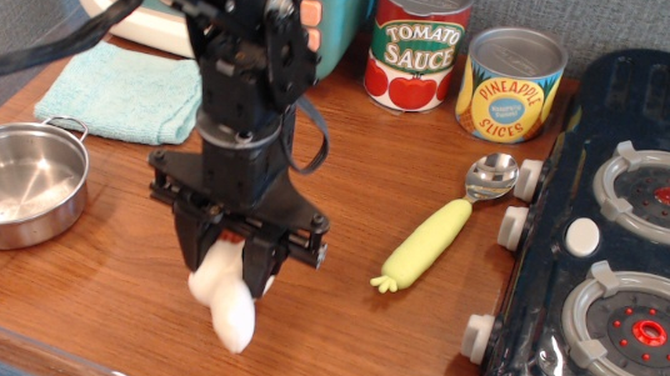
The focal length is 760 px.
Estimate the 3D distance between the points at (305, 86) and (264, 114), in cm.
2.4
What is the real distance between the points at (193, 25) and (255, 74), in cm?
3.4
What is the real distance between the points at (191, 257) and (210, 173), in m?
0.068
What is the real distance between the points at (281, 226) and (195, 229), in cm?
4.9
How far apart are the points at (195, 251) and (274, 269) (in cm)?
4.9
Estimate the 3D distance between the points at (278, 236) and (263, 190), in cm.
2.4
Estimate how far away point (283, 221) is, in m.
0.370
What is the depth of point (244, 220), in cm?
39.2
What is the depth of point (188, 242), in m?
0.409
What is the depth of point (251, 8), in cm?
27.6
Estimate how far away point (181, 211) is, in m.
0.393
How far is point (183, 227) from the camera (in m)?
0.402
